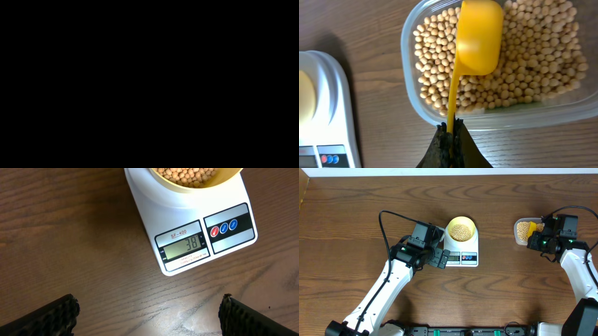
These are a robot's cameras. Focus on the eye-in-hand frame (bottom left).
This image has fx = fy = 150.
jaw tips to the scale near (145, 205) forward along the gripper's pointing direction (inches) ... 5.5
